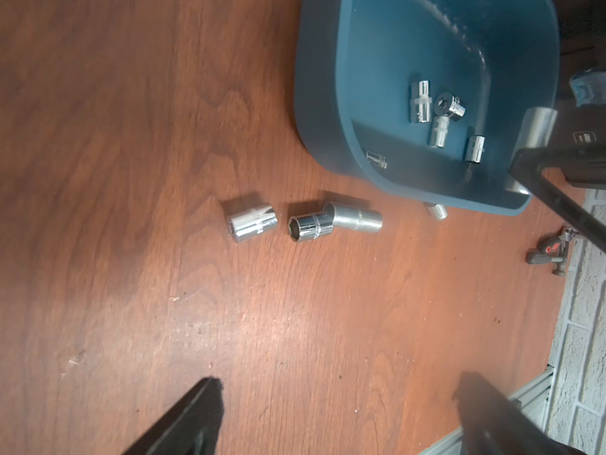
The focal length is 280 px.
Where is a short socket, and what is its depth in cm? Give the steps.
Pixel: (251, 222)
Endpoints: (230, 230), (275, 214)
Size in the image = sqrt((275 - 230)^2 + (230 - 214)^2) = 48 px
Actual size ≈ 2.6 cm
Distance = focal length * actual size / size in the image = 280 * 2.6 / 48 = 15.2 cm
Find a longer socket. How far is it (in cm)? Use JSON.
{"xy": [358, 219], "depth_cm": 20.5}
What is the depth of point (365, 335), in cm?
25.3
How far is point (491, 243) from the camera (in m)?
0.374
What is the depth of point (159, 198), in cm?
14.4
